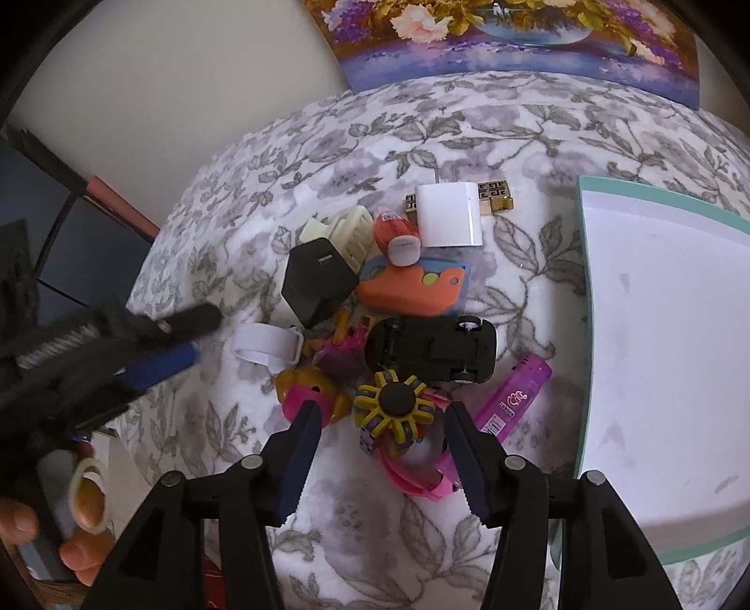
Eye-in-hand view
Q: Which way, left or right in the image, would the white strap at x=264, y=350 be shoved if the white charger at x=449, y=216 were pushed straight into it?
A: left
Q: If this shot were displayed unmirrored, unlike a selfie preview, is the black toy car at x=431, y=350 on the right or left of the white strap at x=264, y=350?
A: right
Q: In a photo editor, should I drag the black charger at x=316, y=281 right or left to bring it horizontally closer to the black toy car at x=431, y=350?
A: right
